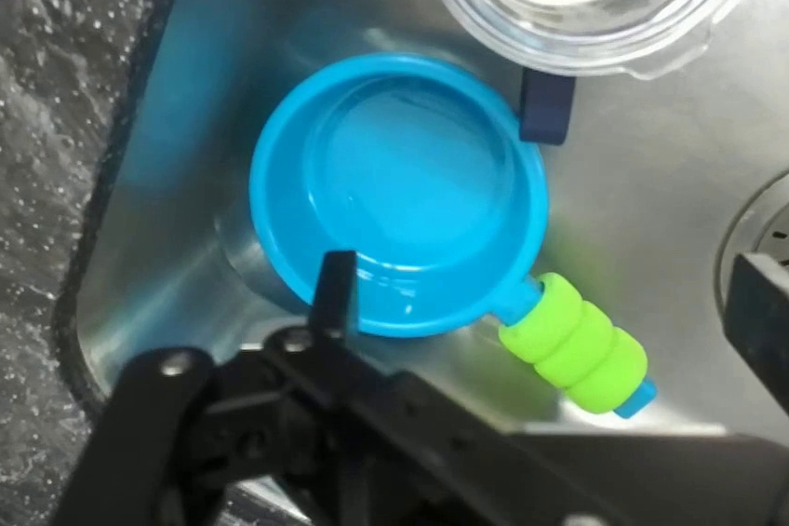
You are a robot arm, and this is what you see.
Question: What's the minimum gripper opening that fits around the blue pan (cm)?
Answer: approximately 12.0 centimetres

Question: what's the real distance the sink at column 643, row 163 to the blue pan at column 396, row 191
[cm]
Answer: approximately 11.0 centimetres

